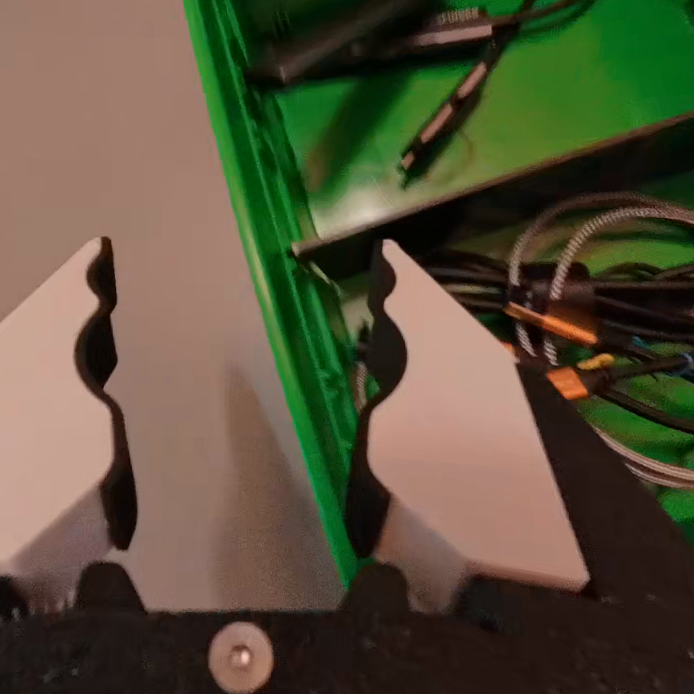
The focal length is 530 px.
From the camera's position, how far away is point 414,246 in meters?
0.223

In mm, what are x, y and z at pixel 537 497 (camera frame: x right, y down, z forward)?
(23, 19, 78)

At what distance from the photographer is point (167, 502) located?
257 mm

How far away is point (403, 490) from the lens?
75mm

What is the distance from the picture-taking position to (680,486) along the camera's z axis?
8.42 inches

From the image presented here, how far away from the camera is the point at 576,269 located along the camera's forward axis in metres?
0.218

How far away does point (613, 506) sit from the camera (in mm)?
79

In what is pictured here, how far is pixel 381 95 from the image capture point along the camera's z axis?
25.3cm

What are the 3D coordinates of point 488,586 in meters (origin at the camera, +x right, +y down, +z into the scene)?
(0.015, 0.027, 0.068)

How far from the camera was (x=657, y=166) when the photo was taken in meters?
0.218

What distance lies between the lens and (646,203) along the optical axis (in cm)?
23.4
